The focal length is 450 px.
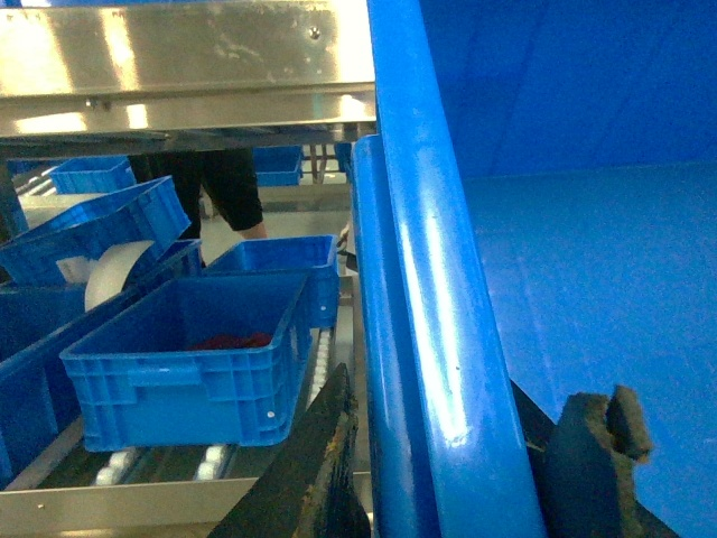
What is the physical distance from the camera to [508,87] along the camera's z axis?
0.734 feet

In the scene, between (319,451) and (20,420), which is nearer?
(319,451)

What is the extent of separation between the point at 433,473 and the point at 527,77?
0.676ft

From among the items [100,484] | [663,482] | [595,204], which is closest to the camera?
[663,482]

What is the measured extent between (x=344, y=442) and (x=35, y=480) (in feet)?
2.706

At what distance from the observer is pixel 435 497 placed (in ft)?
0.226

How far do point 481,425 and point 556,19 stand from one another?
0.194 metres

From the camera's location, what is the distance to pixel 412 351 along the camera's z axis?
0.279ft

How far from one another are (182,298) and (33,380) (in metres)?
0.339

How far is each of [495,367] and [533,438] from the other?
0.013 meters

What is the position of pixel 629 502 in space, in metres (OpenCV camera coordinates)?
(0.031, 0.027, 0.054)

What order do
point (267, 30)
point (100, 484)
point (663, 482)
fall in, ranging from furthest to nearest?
point (100, 484) > point (267, 30) > point (663, 482)

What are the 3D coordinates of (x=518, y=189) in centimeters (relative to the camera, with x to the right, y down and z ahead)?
(9.6, -5.7, 29.3)

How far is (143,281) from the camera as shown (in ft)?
3.124

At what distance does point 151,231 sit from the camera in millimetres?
1007

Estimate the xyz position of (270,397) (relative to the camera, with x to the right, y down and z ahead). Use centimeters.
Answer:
(-14.4, 17.4, 65.9)

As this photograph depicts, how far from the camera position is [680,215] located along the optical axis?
281 millimetres

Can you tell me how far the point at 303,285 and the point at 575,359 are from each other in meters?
0.698

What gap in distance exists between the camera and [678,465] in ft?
0.702

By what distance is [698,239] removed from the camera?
0.900 ft

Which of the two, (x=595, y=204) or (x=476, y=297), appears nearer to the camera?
(x=476, y=297)

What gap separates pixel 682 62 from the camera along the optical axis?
0.718 feet
